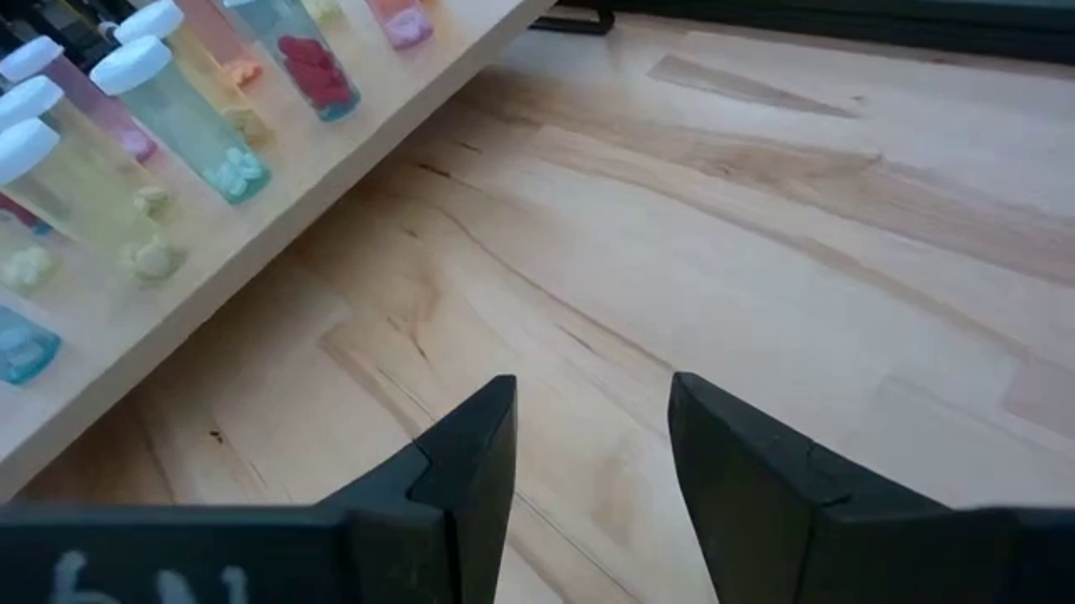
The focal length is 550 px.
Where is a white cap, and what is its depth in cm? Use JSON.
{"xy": [136, 61], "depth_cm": 19.2}
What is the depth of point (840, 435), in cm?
14.6
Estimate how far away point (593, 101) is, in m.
0.28
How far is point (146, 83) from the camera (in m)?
0.20
